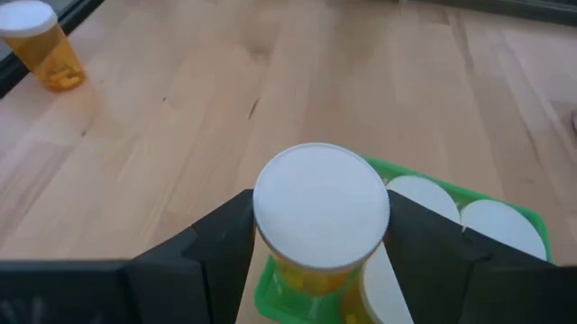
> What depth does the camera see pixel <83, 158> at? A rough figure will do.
24 centimetres
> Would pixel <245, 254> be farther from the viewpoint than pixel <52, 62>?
no
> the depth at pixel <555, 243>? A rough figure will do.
23 centimetres
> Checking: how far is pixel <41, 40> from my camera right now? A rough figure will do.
24 centimetres
